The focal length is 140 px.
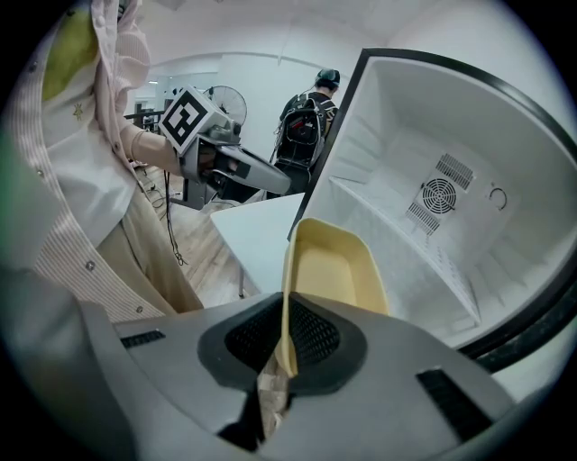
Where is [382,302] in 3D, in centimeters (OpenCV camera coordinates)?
(11.1, 8.9, 13.1)

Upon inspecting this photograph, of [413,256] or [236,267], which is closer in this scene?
[413,256]

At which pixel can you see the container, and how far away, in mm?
(339, 269), 173 mm

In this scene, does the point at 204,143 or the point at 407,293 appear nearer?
the point at 204,143

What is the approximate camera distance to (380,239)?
35.1 cm

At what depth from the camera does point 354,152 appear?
0.777 ft

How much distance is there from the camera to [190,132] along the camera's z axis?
11.5 cm

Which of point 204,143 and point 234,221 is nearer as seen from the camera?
point 204,143

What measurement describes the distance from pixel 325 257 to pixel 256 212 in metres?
0.335

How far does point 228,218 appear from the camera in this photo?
405 mm

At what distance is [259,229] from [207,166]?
26.7 cm

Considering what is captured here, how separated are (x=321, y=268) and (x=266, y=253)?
0.679ft

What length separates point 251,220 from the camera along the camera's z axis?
42.5cm

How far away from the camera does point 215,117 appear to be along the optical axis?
0.121m

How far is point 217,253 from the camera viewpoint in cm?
114.7

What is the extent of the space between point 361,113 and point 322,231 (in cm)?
22.0

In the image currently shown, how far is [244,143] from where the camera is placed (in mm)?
2096

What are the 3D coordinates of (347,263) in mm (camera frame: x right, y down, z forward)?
(83, 51, 182)
